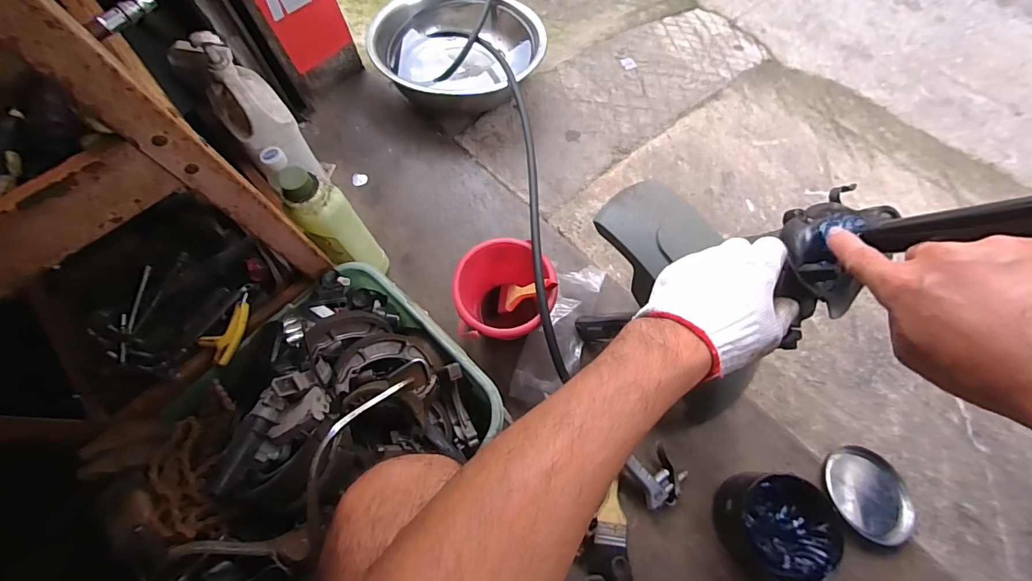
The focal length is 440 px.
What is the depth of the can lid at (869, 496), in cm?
62.9
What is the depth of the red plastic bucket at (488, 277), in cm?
66.9
